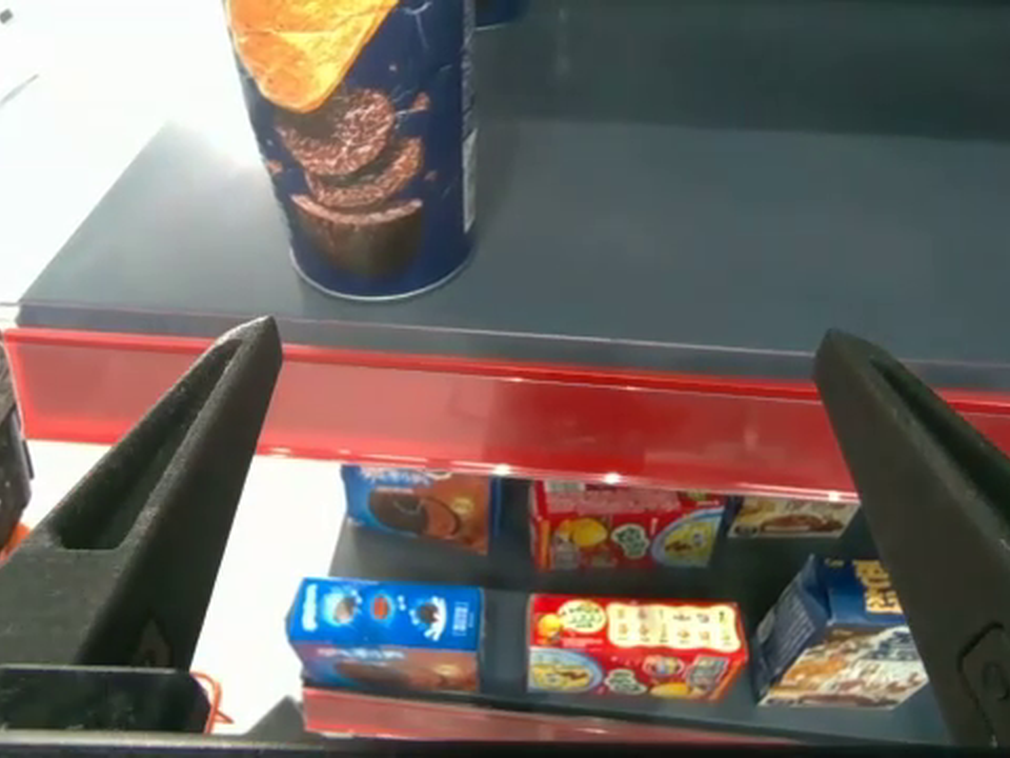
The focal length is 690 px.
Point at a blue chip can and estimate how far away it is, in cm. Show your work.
Pixel: (356, 135)
Edges: (259, 150), (474, 150)
Apparent size = 474 − 259 = 215 px
Actual size ≈ 6.2 cm
Depth = focal length × actual size ÷ apparent size = 690 × 6.2 ÷ 215 = 19.9 cm
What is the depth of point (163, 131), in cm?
29.6
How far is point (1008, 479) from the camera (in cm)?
8.8
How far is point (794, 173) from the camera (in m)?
0.269
